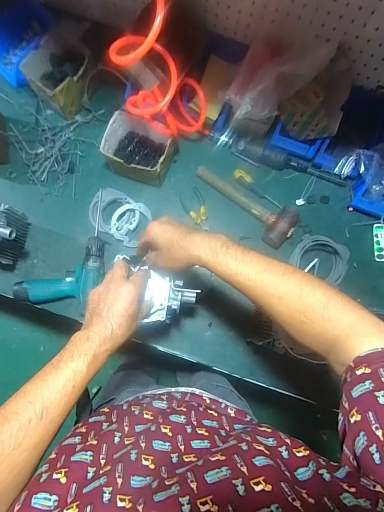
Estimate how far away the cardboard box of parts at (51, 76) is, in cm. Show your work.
Opposite edges: (24, 58), (79, 111)
Actual span parallel to the image plane: about 18.7 cm
Span in the image = sqrt((79 - 24)^2 + (111 - 58)^2) = 76 px
Focal length: about 290 px
Depth = focal length * actual span / span in the image = 290 * 18.7 / 76 = 71.4 cm
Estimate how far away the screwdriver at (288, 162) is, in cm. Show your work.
Opposite edges: (231, 144), (347, 181)
Actual span parallel to the image plane: about 30.8 cm
Span in the image = sqrt((347 - 231)^2 + (181 - 144)^2) = 122 px
Depth = focal length * actual span / span in the image = 290 * 30.8 / 122 = 73.2 cm
